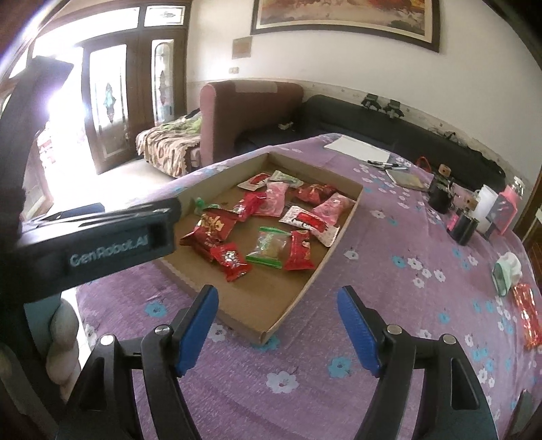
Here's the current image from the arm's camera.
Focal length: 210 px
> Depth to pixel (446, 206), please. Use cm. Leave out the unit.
36.5
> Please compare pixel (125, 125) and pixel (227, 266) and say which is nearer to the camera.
pixel (227, 266)
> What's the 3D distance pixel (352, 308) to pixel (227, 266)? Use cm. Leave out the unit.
14.5
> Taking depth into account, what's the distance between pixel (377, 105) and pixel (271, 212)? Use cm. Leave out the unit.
159.9
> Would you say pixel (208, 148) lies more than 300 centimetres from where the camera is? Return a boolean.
False
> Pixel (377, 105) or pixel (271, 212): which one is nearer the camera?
pixel (271, 212)
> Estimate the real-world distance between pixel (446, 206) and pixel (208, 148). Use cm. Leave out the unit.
141.2
